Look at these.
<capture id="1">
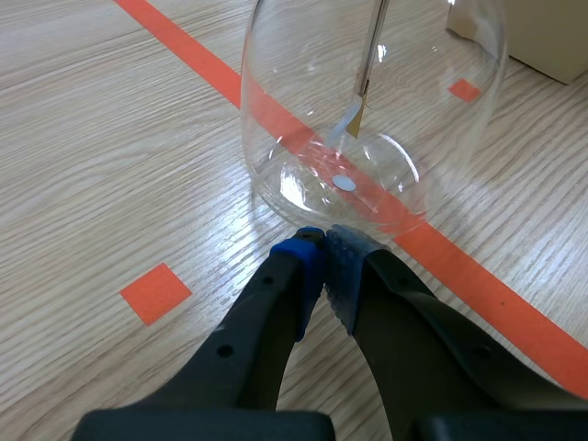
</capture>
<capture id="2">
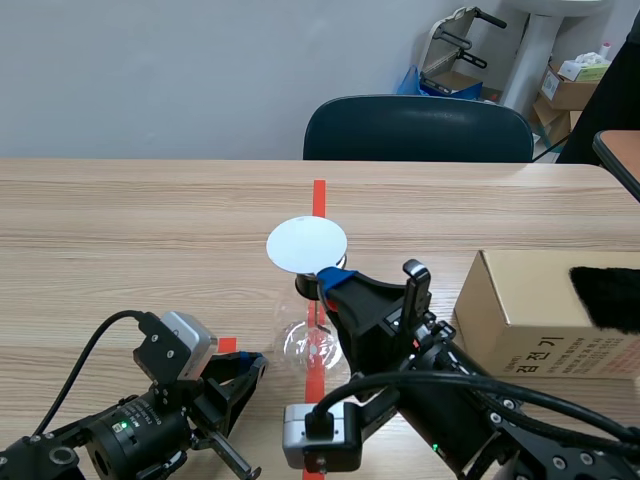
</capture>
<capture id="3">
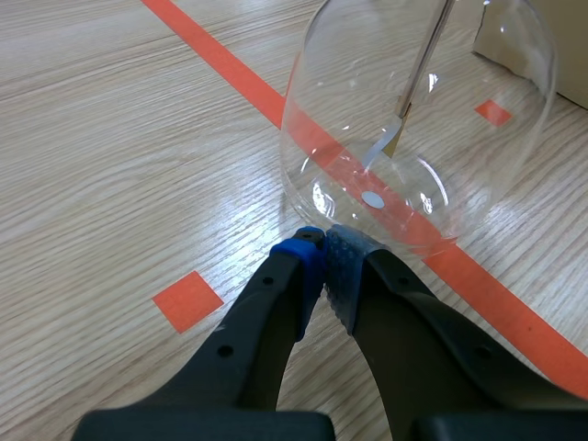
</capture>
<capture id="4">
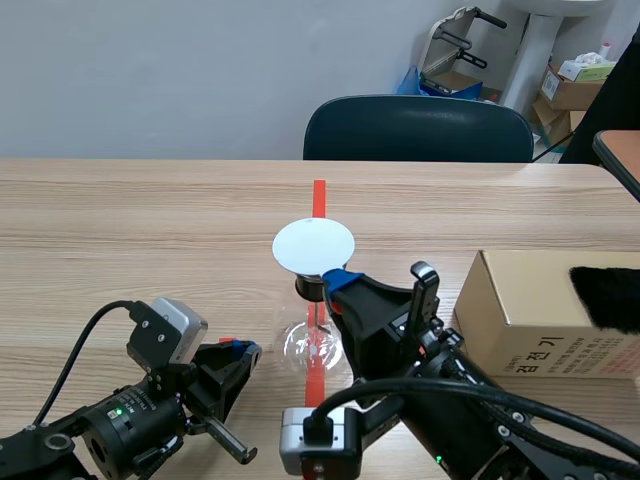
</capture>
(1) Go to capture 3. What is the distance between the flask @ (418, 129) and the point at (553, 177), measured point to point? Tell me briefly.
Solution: Around 7.6 cm, point to point.
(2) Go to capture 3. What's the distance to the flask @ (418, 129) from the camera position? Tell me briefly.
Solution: The flask @ (418, 129) sits about 20.6 cm away.
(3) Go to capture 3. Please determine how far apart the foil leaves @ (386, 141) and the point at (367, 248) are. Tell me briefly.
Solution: About 10.8 cm apart.
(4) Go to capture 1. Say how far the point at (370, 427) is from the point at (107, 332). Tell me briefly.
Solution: About 9.5 cm, straight-line.
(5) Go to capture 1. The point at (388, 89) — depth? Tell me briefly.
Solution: Somewhere near 21.5 cm.
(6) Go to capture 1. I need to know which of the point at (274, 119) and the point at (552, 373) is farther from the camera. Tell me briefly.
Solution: The point at (274, 119) is deeper.
